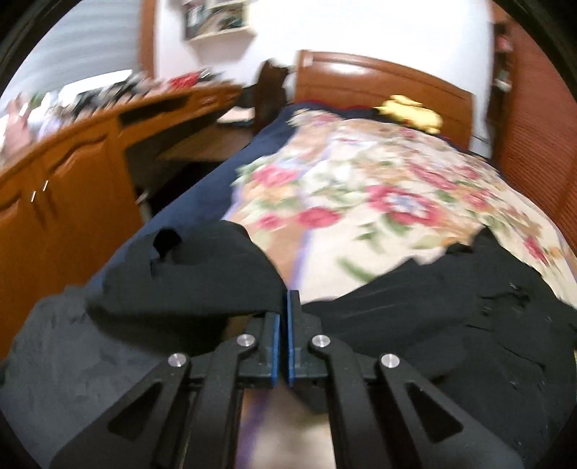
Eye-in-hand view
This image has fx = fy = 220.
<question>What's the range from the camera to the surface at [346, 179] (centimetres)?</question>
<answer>52.2 centimetres</answer>
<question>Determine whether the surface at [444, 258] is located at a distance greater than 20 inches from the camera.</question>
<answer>No</answer>
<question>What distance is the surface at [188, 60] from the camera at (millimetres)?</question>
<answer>1231 millimetres</answer>
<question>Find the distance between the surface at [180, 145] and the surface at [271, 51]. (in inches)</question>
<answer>43.8 inches</answer>
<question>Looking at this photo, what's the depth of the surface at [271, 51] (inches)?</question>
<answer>49.8 inches</answer>
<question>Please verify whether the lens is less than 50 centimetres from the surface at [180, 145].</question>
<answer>No</answer>
